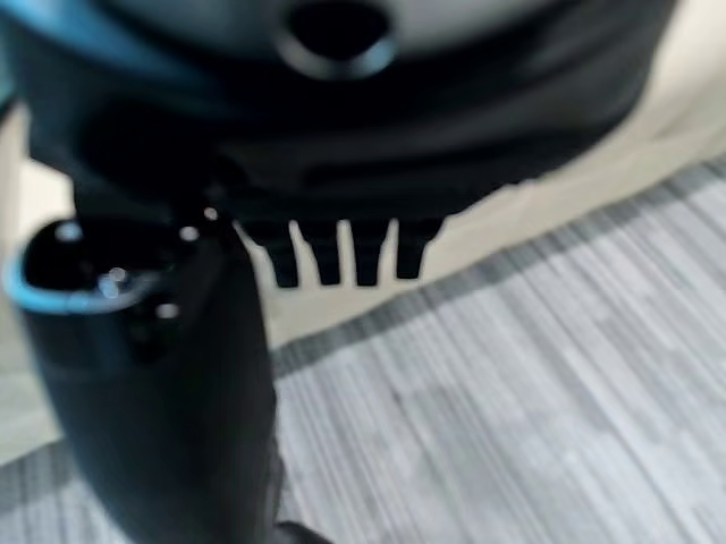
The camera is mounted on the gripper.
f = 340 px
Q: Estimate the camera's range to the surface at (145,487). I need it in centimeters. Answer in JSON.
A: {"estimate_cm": 8.4}
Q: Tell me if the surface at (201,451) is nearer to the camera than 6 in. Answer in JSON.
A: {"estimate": true}
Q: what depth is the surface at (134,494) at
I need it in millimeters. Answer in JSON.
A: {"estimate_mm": 84}
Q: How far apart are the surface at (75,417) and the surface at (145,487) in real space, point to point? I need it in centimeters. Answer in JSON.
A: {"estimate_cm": 3.0}
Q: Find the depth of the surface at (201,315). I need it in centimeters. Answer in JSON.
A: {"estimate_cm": 6.7}
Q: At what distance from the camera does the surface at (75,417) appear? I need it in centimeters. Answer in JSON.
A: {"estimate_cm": 6.6}
